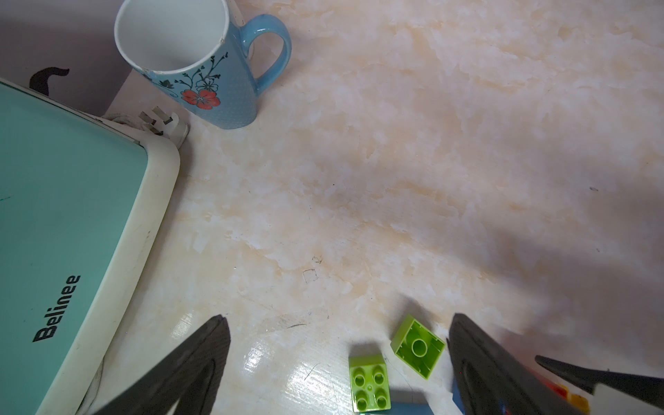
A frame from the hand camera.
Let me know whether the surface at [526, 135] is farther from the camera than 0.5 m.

no

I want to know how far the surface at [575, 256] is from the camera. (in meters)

Approximately 0.228 m.

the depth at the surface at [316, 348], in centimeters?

That's 21.6 cm.

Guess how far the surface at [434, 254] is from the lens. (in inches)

The surface at [434, 254] sits about 9.1 in away.

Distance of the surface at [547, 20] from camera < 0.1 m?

no

